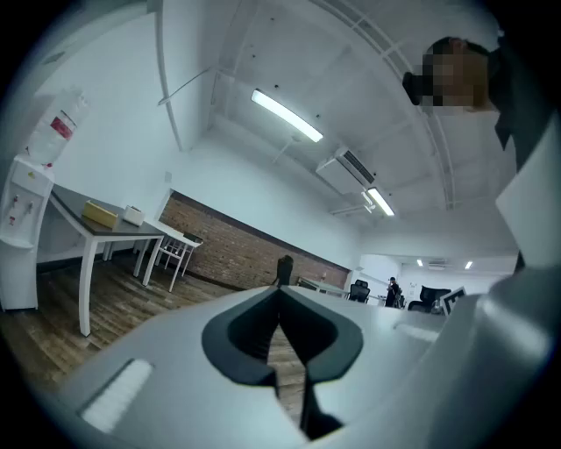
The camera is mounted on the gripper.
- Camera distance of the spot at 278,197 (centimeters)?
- 279.8 centimeters
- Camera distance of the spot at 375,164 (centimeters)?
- 212.8 centimeters
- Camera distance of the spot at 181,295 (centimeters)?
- 138.8 centimeters
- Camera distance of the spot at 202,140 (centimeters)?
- 218.9 centimeters
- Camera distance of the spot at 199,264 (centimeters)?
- 217.7 centimeters
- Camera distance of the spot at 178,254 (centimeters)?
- 197.4 centimeters
